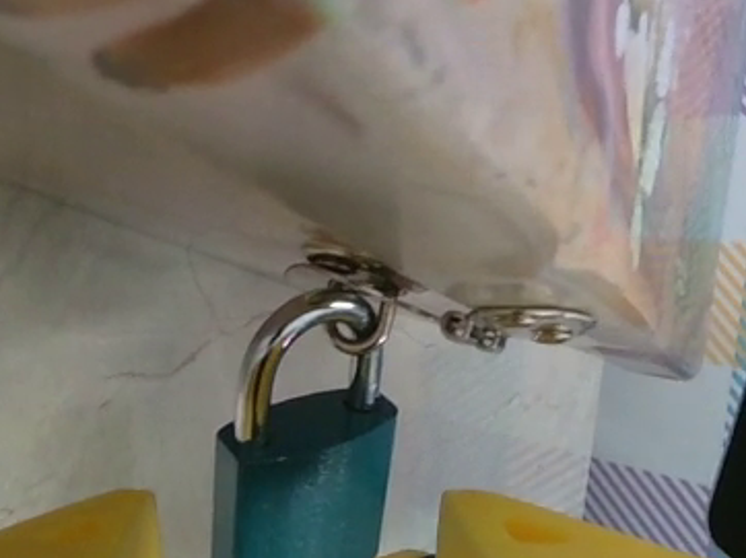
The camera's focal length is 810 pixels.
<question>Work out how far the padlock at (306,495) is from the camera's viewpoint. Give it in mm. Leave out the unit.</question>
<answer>100</answer>
